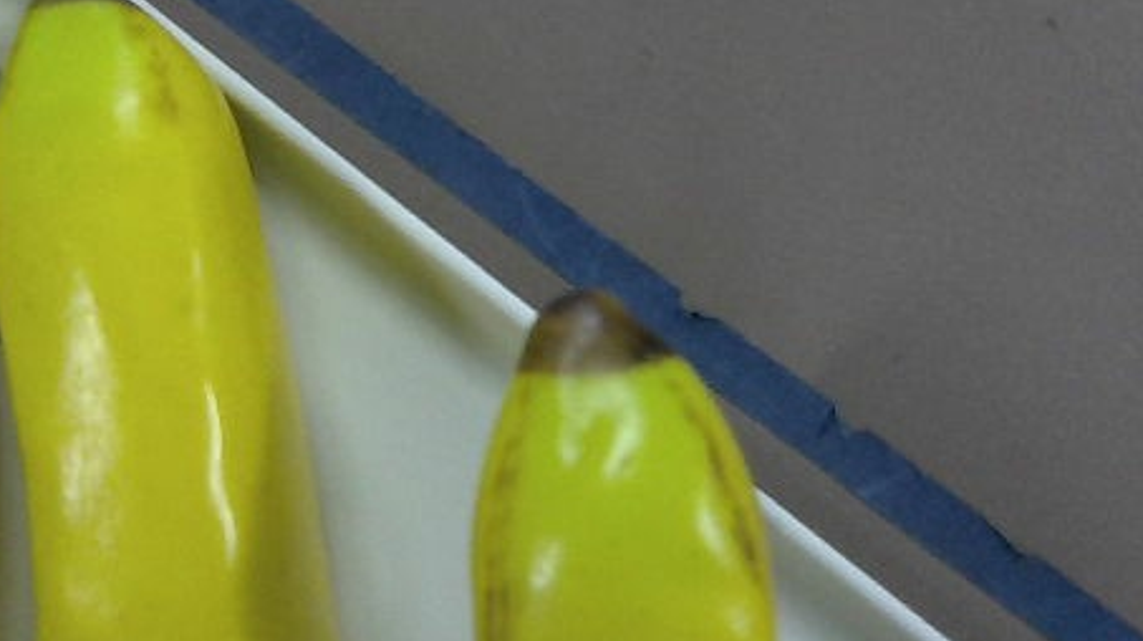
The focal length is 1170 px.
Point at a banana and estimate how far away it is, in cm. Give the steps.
Position in the image: (180, 569)
Endpoints: (15, 397), (294, 376)
Span in pixels = sqrt((294 - 15)**2 + (397 - 376)**2) = 280 px
Real span ~ 3.6 cm
Depth = focal length * real span / span in pixels = 1170 * 3.6 / 280 = 15.0 cm
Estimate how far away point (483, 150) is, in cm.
19.3
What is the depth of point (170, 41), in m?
0.17
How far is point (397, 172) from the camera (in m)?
0.19
